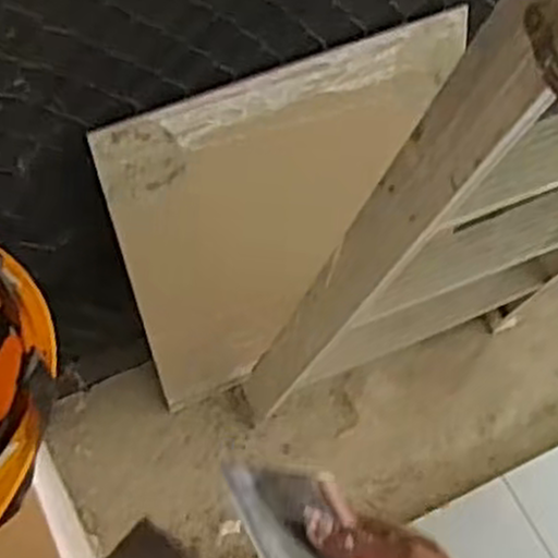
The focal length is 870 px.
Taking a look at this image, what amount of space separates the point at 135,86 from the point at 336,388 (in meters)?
0.722

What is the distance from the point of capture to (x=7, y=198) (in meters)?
1.179

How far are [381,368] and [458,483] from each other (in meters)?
0.256

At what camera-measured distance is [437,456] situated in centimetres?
157.0

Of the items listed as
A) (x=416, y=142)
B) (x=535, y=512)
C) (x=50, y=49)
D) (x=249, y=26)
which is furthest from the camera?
(x=535, y=512)

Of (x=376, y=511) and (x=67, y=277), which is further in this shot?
(x=376, y=511)

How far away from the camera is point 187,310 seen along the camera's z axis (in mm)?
1449

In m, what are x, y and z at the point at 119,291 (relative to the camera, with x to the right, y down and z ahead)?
(-0.249, 0.021, 1.363)

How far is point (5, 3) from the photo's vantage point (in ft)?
3.102

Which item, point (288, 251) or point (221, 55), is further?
point (288, 251)

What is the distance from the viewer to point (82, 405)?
5.023 ft

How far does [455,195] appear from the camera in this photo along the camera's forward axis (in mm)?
733

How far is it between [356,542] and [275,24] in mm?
845

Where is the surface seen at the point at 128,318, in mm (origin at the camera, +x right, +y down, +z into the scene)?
(-244, 66, 1409)

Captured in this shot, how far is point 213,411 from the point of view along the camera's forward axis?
1.574m

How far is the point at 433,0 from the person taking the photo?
1266 mm

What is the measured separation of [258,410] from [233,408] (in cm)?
4.6

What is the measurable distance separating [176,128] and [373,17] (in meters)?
0.315

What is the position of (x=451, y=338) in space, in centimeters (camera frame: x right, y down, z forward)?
(33.2, 11.5, 167.0)

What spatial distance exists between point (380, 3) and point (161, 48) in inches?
12.70

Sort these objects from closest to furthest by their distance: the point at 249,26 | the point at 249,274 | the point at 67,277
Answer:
the point at 249,26 < the point at 67,277 < the point at 249,274

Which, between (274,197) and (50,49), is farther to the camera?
(274,197)

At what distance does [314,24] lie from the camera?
122.4 cm
